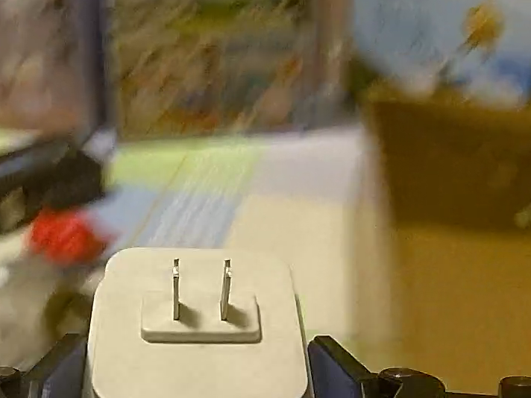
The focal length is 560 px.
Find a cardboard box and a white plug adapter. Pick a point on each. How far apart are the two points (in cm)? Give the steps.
Cardboard box: at (511, 247), depth ≈ 45.4 cm
White plug adapter: at (197, 344), depth ≈ 12.5 cm
Gap across the image ≈ 28.8 cm
Depth gap = 45.4 − 12.5 = 32.9 cm
Distance = √(gap across the image² + depth gap²) = √(28.8² + 32.9²) = 43.7 cm
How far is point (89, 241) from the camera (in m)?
0.423
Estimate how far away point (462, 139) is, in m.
0.430
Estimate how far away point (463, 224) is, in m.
0.472
